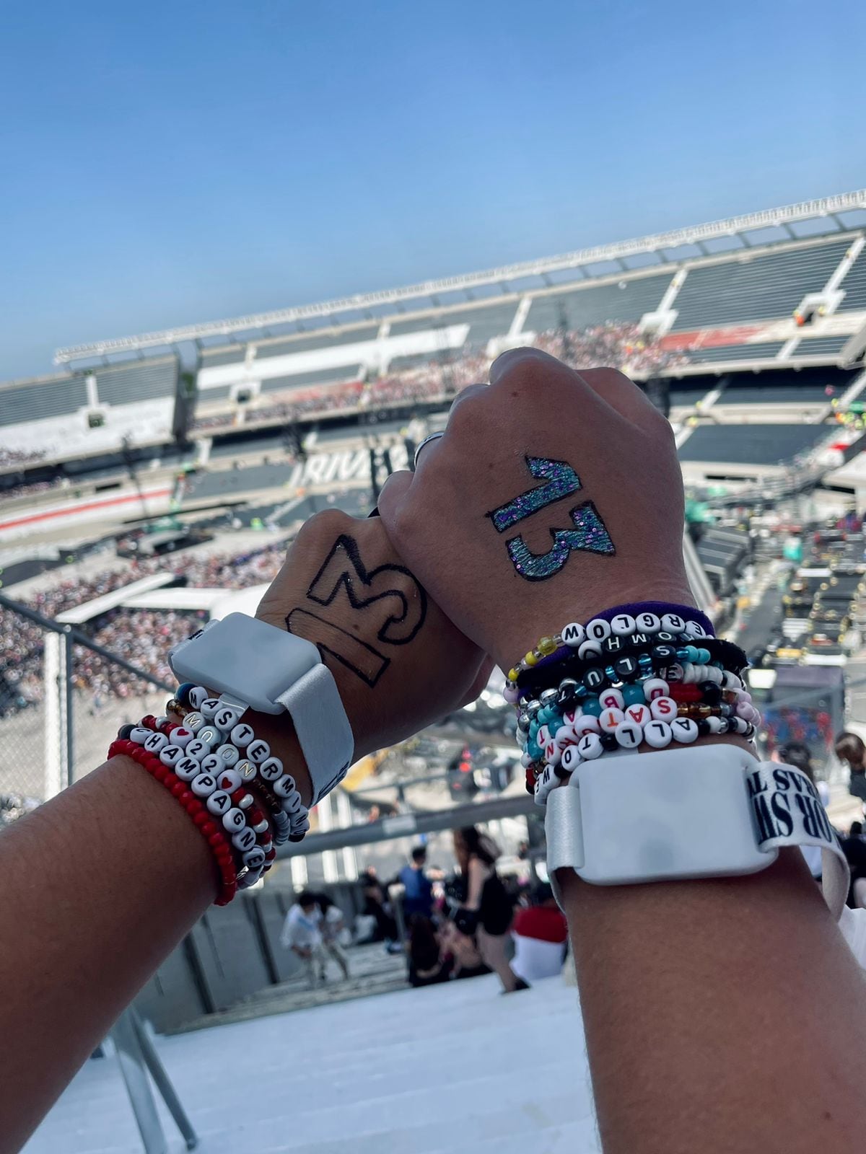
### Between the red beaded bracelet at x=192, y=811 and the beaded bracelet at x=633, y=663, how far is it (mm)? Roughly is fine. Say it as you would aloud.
One hundred thirty-four millimetres

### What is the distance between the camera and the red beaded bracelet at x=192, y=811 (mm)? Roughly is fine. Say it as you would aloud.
Three hundred two millimetres

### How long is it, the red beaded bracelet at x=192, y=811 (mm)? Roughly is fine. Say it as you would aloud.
Fifty-three millimetres

